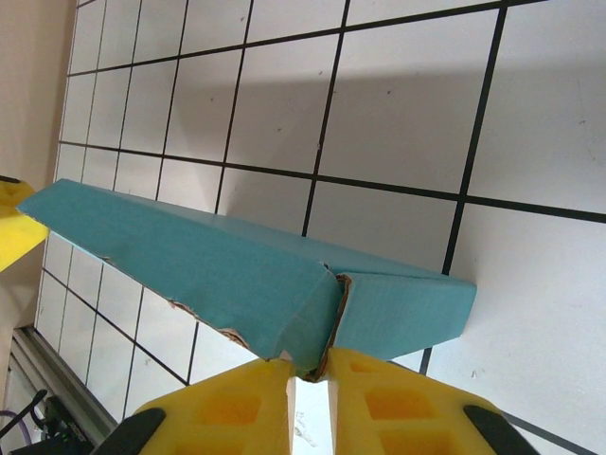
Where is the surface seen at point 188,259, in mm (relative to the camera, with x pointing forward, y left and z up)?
(122, 37, -9)

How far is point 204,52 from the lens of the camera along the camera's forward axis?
347 mm

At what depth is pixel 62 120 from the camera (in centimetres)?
57.1

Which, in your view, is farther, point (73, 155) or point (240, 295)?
point (73, 155)

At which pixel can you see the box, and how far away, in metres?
(218, 265), 0.114 metres

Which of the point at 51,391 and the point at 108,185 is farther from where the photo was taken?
the point at 51,391

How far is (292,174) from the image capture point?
0.27m

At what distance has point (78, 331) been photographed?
494 millimetres

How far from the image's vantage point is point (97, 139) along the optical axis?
1.594 feet

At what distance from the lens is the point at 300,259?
0.10 meters

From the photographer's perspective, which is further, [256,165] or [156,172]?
[156,172]

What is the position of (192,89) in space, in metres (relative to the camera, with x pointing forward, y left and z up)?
(0.356, 0.105, 0.136)

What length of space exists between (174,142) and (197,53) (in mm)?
87

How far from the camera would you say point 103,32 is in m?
0.49

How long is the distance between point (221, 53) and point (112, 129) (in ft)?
0.69

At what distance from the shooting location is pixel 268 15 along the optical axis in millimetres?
295

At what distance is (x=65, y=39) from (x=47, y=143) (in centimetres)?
18.0

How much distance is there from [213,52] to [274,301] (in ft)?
1.02
